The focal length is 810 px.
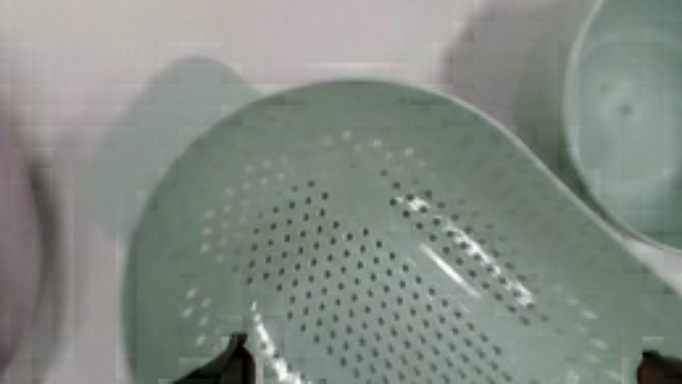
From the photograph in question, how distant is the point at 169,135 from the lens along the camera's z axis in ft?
1.175

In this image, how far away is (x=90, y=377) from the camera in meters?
0.348

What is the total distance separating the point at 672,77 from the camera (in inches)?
13.94

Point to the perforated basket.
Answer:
(427, 322)

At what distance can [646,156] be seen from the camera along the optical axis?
354mm
